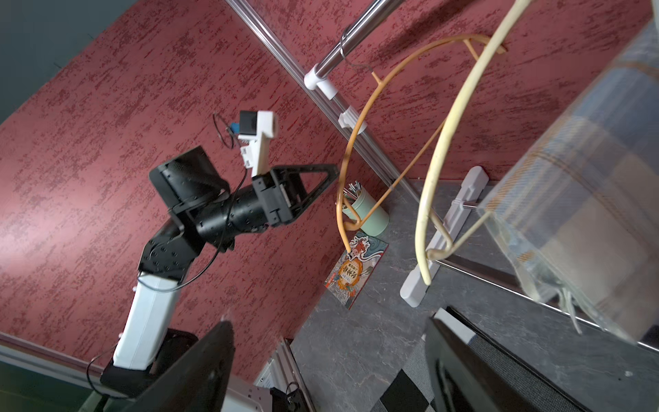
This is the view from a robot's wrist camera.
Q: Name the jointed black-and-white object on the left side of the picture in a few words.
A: a robot arm with a gripper
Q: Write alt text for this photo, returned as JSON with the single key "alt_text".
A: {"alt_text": "Tilted wrist-camera view of a black-and-white robot arm near yellow hangers and a plaid cloth item, against a mottled red wall."}
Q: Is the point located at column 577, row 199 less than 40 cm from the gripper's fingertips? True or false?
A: true
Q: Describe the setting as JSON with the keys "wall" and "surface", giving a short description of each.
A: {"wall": "mottled red or pinkish-red", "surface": "grey, with a stone-like look"}
